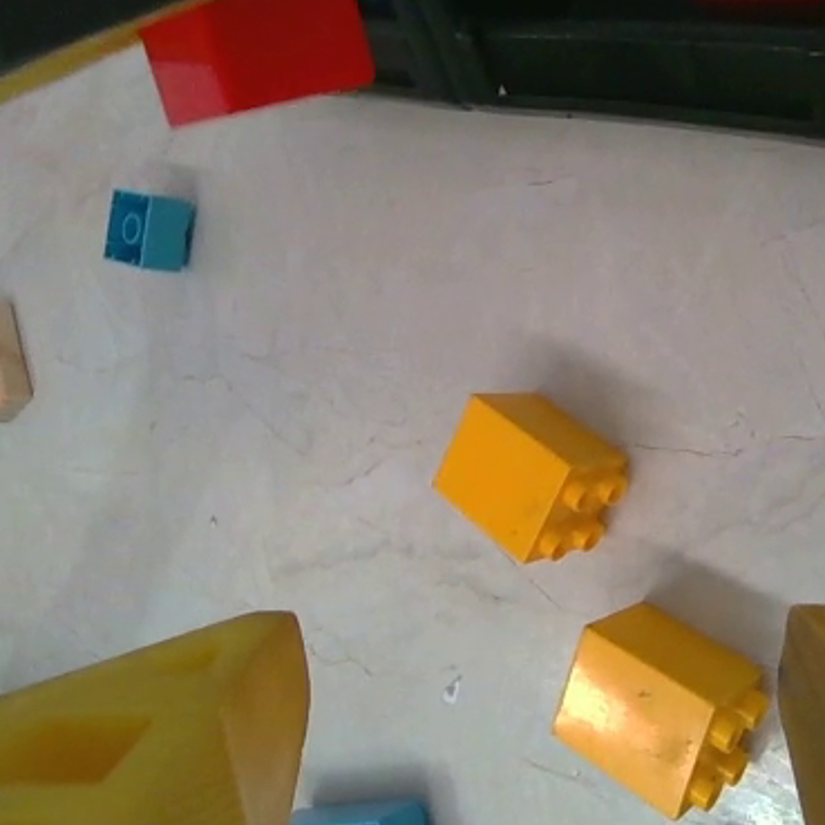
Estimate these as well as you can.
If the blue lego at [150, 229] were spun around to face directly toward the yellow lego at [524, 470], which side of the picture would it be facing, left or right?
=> right
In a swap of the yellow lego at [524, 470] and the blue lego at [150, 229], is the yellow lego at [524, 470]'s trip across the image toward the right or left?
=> left
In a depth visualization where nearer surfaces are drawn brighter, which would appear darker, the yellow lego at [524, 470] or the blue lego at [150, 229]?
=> the blue lego
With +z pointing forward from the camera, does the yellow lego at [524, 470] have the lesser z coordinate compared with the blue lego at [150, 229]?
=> yes
